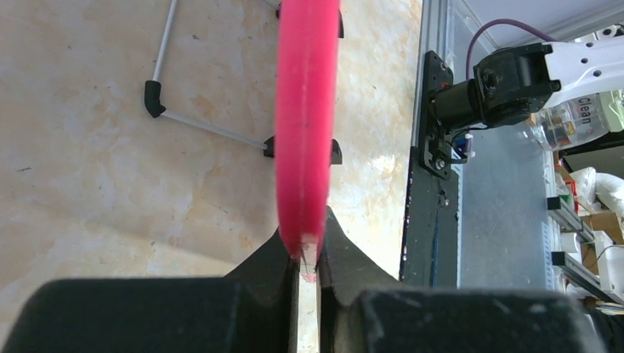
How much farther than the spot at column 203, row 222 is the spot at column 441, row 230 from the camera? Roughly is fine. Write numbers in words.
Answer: Twenty-three centimetres.
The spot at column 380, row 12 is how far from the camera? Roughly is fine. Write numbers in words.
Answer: Fifty centimetres.
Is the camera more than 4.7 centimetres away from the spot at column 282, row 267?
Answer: Yep.
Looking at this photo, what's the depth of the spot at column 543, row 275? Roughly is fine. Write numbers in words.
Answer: Seventy-four centimetres.
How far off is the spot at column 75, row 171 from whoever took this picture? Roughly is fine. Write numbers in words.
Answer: Twenty-two centimetres.
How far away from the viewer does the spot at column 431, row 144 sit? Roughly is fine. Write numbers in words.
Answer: Fifty-one centimetres.
